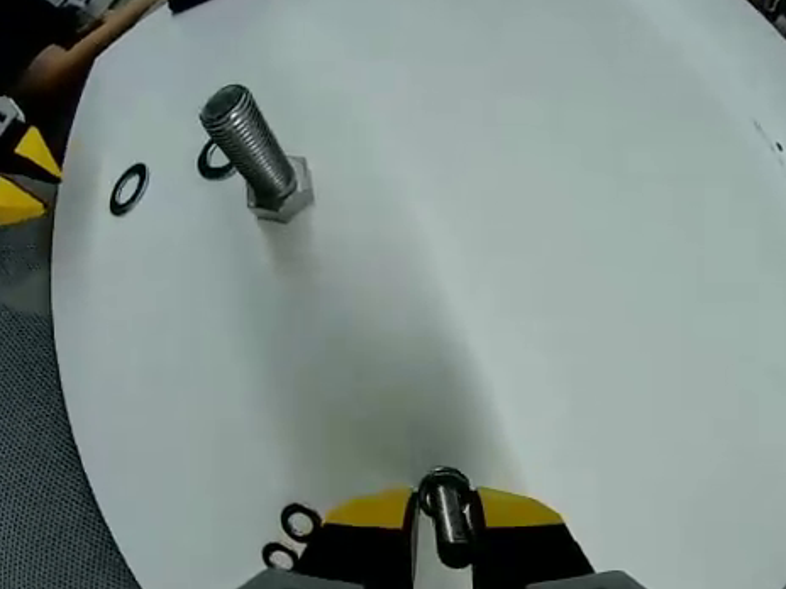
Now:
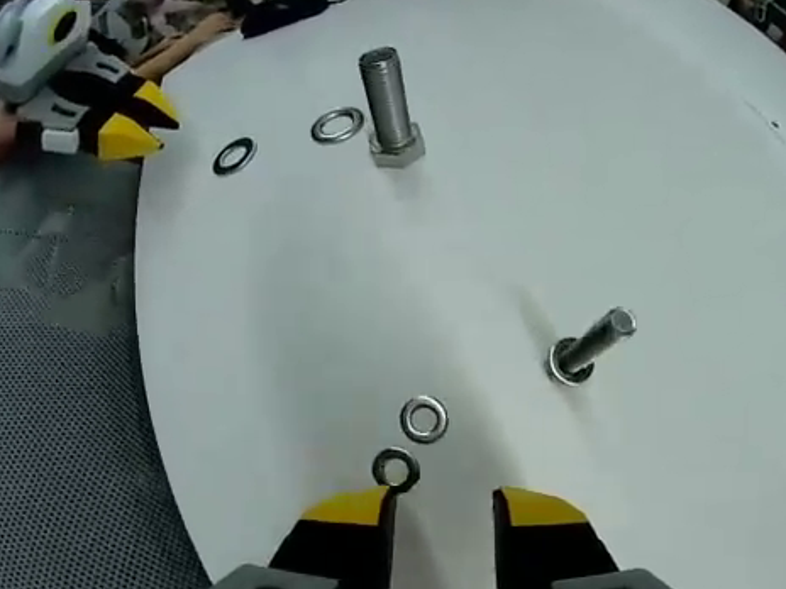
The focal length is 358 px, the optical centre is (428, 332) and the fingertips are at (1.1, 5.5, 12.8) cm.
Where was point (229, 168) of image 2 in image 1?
[124, 205]
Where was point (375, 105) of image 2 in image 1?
[236, 159]
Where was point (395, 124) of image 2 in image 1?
[268, 175]
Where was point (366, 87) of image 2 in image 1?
[221, 140]
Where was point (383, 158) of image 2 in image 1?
[260, 211]
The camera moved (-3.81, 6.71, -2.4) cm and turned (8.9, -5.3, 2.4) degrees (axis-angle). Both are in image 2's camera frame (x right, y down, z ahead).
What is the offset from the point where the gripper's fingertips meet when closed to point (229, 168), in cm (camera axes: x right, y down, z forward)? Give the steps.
In image 1: (124, 205)
Lens distortion: large, but it has little effect on this depth
With the camera's turn undone = (124, 205) rotated by (-8.9, 5.3, -2.4) degrees = (183, 282)
Parallax in y = 282 - 168 = 114 px
Pixels from centre = 282 - 332 = -50 px
Depth = (focal length · move down - pixels from centre · move ahead) / parallax = (358 · 6.71 - (-50) · (-2.4)) / 114 = (2402.18 - 120) / 114 = 2282.18 / 114 = 20.0 cm
Right of the camera ≈ -13.8 cm
Down from the camera ≈ -11.4 cm
From the fingertips = (right, down, depth) - fingertips = (-13.8, -11.4, 20.0) - (1.1, 5.5, 12.8) = (-14.9, -16.9, 7.2) cm
Would the fingertips close on that exact spot? no
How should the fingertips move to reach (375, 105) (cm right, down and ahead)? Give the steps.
In image 1: (236, 159)
Lens distortion: too large to triangulate
Depth by eye ≈ 15.0 cm
Right of the camera ≈ -2.6 cm
Down from the camera ≈ -11.3 cm
From the fingertips = (right, down, depth) - fingertips = (-2.6, -11.3, 15.0) - (1.1, 5.5, 12.8) = (-3.7, -16.8, 2.2) cm
Would the fingertips close on that exact spot? no
